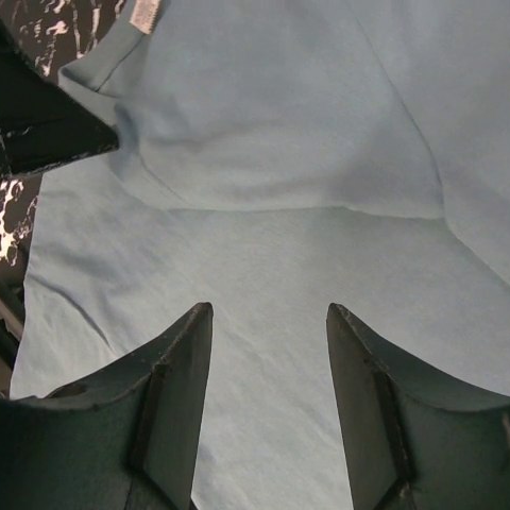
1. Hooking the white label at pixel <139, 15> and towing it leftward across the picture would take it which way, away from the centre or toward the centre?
away from the centre
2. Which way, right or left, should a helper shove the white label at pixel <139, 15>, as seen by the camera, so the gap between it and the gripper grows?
left
